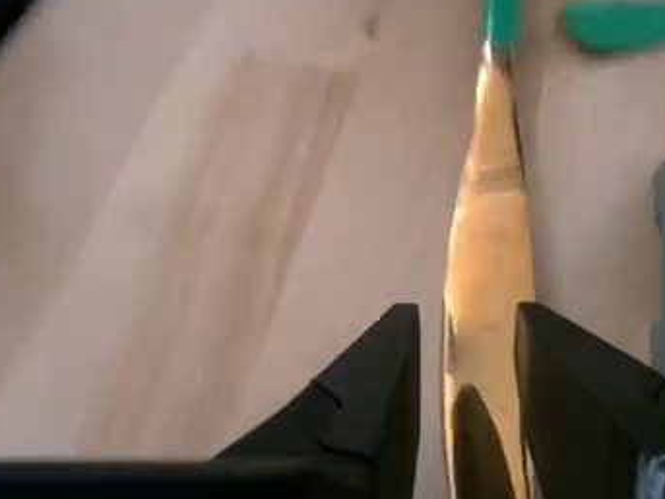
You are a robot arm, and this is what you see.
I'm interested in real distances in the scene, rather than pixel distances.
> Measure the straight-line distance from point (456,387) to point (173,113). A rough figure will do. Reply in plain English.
Roughly 4 in.
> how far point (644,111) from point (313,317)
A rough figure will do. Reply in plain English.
4 in or so.
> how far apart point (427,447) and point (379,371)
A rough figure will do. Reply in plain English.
It comes to 2 in.
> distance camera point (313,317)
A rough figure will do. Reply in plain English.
I'd say 5 in.
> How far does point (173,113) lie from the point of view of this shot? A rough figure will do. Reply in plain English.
Point (173,113) sits about 7 in away.
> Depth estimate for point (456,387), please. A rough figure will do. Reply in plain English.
I'd say 5 in.
